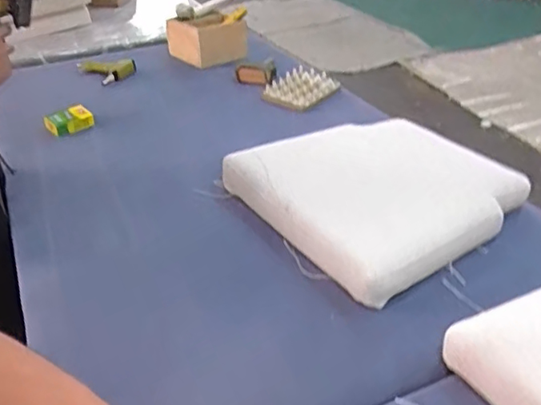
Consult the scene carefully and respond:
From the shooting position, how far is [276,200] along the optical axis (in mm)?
1112

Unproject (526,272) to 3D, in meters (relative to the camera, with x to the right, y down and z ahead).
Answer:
(0.467, 0.128, 1.041)

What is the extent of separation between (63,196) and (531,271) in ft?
3.28

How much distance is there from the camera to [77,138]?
1540mm

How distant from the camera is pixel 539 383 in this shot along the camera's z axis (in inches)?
28.52

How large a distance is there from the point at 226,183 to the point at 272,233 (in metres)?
0.18

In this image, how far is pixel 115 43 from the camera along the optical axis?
2265 mm

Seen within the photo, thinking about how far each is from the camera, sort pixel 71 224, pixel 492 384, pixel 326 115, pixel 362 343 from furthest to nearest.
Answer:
1. pixel 326 115
2. pixel 71 224
3. pixel 362 343
4. pixel 492 384

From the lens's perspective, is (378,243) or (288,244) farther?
(288,244)

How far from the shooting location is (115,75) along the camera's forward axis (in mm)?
1853

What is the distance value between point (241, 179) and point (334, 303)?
1.216ft

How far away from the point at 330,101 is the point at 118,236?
31.54 inches

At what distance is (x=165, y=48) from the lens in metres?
2.04

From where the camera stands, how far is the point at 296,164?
1179 mm

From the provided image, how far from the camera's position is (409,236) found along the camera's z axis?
3.162ft

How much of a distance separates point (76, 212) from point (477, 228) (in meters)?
0.82

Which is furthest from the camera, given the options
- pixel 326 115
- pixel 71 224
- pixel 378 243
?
pixel 326 115

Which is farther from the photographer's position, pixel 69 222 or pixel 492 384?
pixel 69 222

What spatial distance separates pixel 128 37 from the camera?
2232mm

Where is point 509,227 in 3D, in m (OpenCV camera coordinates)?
(0.472, 0.049, 1.129)

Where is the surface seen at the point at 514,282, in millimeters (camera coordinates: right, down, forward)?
(432, 142, 1012)

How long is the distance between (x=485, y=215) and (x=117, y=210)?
29.39 inches

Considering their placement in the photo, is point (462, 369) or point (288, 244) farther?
point (288, 244)
